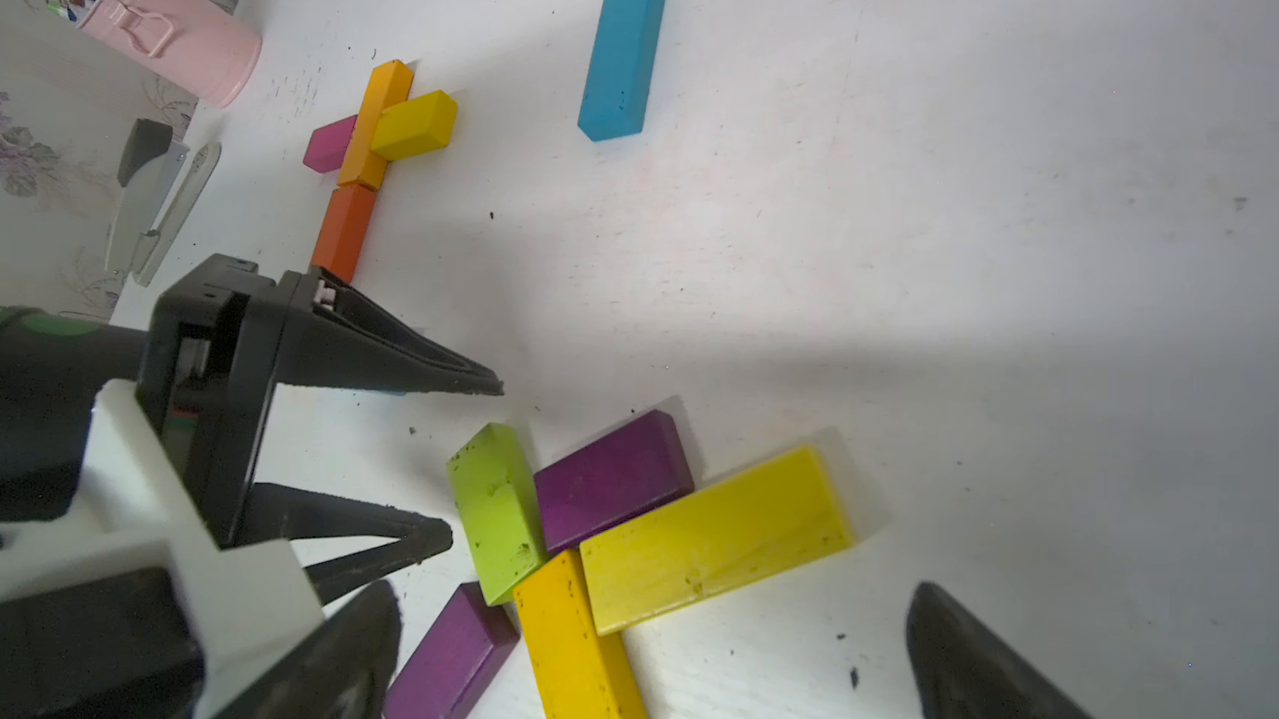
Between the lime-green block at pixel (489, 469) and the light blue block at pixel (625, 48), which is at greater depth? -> the light blue block
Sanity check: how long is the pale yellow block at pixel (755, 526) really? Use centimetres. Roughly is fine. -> 9 centimetres
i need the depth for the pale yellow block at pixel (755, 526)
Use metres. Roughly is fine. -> 0.16 metres
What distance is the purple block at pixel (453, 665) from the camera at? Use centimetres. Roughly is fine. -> 20 centimetres
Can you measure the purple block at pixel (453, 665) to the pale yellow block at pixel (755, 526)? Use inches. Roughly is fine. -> 5 inches
